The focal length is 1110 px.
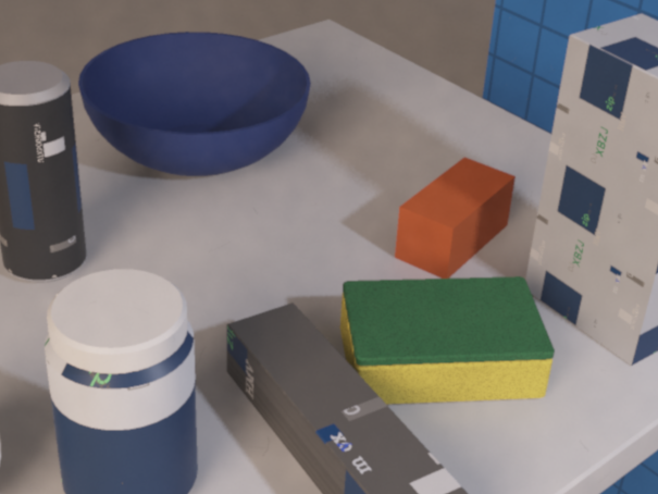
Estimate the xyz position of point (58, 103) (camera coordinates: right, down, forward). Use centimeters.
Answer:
(-15.8, -8.4, 65.7)

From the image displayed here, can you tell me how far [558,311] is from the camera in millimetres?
717

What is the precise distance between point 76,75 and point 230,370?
2290 millimetres

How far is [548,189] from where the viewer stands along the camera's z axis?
2.261 feet

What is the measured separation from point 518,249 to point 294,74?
9.10 inches

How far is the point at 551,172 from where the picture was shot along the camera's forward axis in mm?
682

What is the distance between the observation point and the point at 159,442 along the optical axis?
0.53 metres

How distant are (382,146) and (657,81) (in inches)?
12.78

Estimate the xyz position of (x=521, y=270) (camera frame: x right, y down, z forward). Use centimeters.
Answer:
(13.1, 1.6, 75.7)

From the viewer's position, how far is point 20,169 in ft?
2.19

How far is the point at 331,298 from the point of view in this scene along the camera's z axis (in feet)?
2.37

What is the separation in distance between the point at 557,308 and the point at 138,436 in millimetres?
310

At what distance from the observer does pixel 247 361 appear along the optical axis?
2.046ft

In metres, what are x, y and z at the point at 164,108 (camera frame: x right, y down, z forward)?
(-0.132, -0.111, 0.900)

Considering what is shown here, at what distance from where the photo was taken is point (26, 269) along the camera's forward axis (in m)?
0.71

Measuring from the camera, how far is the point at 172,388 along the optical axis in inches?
20.49
